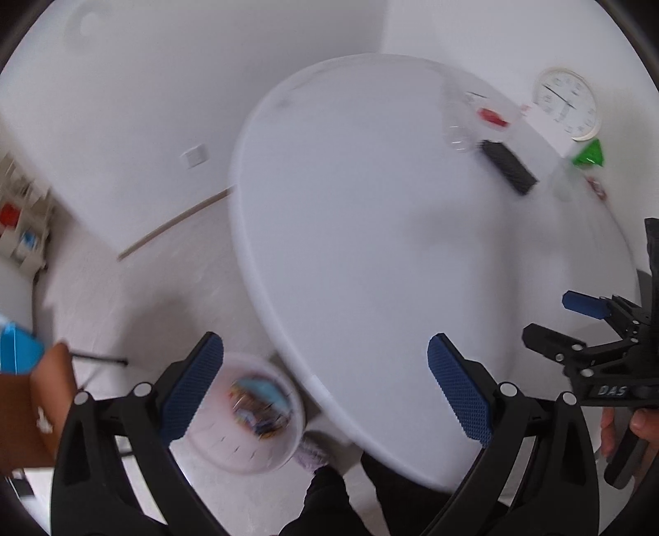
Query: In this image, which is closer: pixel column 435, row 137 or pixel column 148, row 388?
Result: pixel column 148, row 388
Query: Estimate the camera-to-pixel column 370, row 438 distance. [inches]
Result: 8.1 inches
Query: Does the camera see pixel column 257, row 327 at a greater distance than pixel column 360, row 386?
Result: yes
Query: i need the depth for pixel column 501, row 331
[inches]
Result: 10.0 inches
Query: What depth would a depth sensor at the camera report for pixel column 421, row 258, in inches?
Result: 11.5 inches
